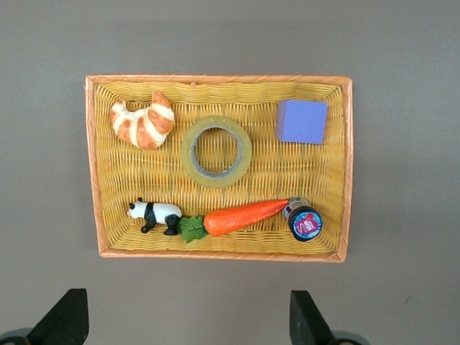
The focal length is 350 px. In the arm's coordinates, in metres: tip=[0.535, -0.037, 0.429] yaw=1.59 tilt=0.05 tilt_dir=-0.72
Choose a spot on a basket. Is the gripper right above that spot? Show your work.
Basket: at (285, 170)
Spot straight below the gripper: (213, 187)
Offset right in the image ~ 0.121 m
Offset up in the image ~ 0.025 m
Image right, in the arm's axes = (cos(yaw), sin(yaw)) = (cos(1.59), sin(1.59)) = (-0.019, 1.000)
Image up, in the arm's axes = (-sin(yaw), cos(yaw)) = (-1.000, -0.019)
Move = offset right * image right + offset up * image up = 0.121 * (-0.019, 1.000) + 0.025 * (-1.000, -0.019) = (-0.027, 0.121) m
Target = tip + move = (0.535, -0.037) + (-0.027, 0.121) = (0.508, 0.084) m
Length of the move = sqrt((-0.027)**2 + 0.121**2) = 0.124 m
Lined up (within 0.02 m)? 0.124 >= 0.02, so no
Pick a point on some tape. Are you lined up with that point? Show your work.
Tape: at (210, 179)
Spot straight below the gripper: (213, 187)
Offset right in the image ~ -0.003 m
Offset up in the image ~ 0.015 m
Image right, in the arm's axes = (cos(yaw), sin(yaw)) = (cos(1.59), sin(1.59)) = (-0.019, 1.000)
Image up, in the arm's axes = (-sin(yaw), cos(yaw)) = (-1.000, -0.019)
Move = offset right * image right + offset up * image up = -0.003 * (-0.019, 1.000) + 0.015 * (-1.000, -0.019) = (-0.015, -0.003) m
Target = tip + move = (0.535, -0.037) + (-0.015, -0.003) = (0.520, -0.040) m
Length of the move = sqrt((-0.015)**2 + (-0.003)**2) = 0.015 m
Lined up (within 0.02 m)? 0.015 < 0.02, so yes
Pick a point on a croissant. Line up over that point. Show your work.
Croissant: at (146, 128)
Spot straight below the gripper: (213, 187)
Offset right in the image ~ -0.101 m
Offset up in the image ~ 0.097 m
Image right, in the arm's axes = (cos(yaw), sin(yaw)) = (cos(1.59), sin(1.59)) = (-0.019, 1.000)
Image up, in the arm's axes = (-sin(yaw), cos(yaw)) = (-1.000, -0.019)
Move = offset right * image right + offset up * image up = -0.101 * (-0.019, 1.000) + 0.097 * (-1.000, -0.019) = (-0.095, -0.103) m
Target = tip + move = (0.535, -0.037) + (-0.095, -0.103) = (0.440, -0.140) m
Length of the move = sqrt((-0.095)**2 + (-0.103)**2) = 0.140 m
Lined up before the move (within 0.02 m)? 0.140 >= 0.02, so no
